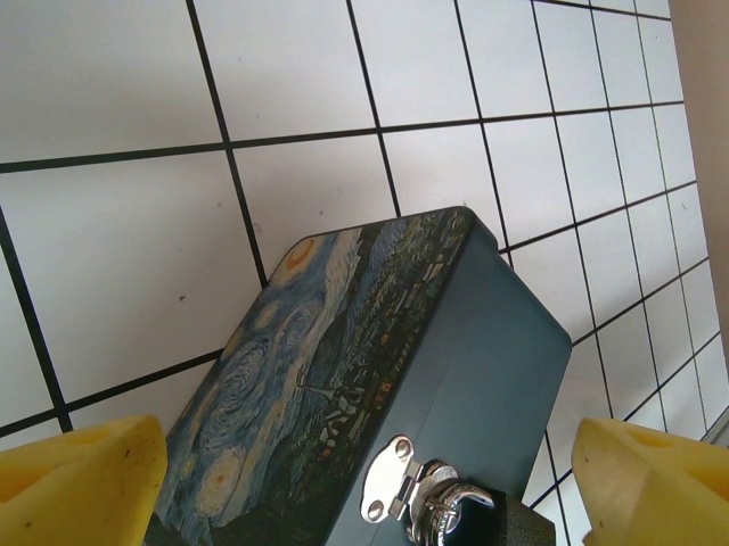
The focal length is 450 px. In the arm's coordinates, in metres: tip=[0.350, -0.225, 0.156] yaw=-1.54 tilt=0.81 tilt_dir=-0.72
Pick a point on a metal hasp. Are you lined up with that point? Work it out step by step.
Metal hasp: at (401, 486)
Where the gripper would land if it went straight down: (186, 373)
Error right in the picture ≈ 0.022 m
Error up in the picture ≈ -0.019 m
Picture right, in the arm's axes = (cos(yaw), sin(yaw)) = (cos(-1.54), sin(-1.54)) = (0.031, -1.000)
Picture up, in the arm's axes = (-sin(yaw), cos(yaw)) = (1.000, 0.031)
Move = error right · picture right + error up · picture up = 0.022 · (0.031, -1.000) + (-0.019) · (1.000, 0.031) = (-0.018, -0.023) m
New position = tip + move = (0.350, -0.225) + (-0.018, -0.023) = (0.332, -0.248) m
Distance to move = √((-0.018)² + (-0.023)²) = 0.029 m
Lined up (within 0.02 m)? 0.029 ≥ 0.02, so no
